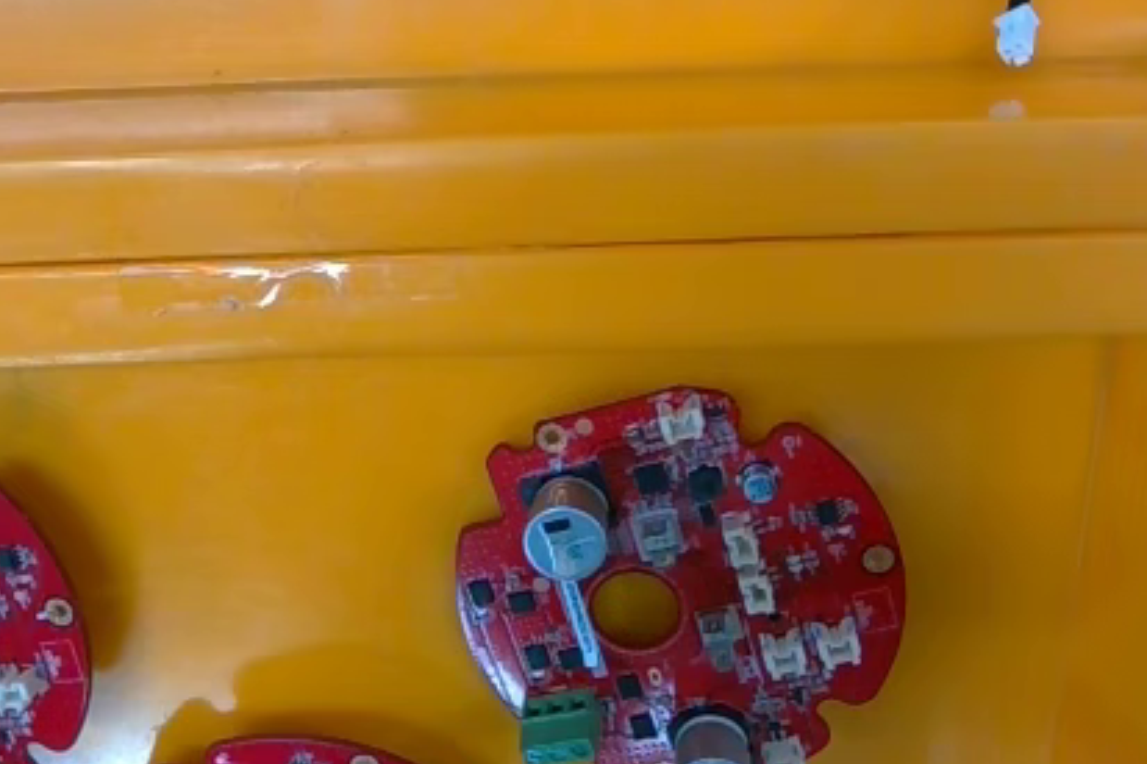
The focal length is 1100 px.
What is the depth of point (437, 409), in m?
0.22
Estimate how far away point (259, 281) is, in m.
0.15
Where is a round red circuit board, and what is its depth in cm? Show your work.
Location: (779, 576)
Endpoints: (459, 587), (903, 587)
Size in pixels = 903 − 459 = 444 px
Actual size ≈ 9.1 cm
Distance = focal length × actual size ÷ size in pixels = 1100 × 9.1 ÷ 444 = 22.5 cm
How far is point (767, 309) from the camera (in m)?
0.15
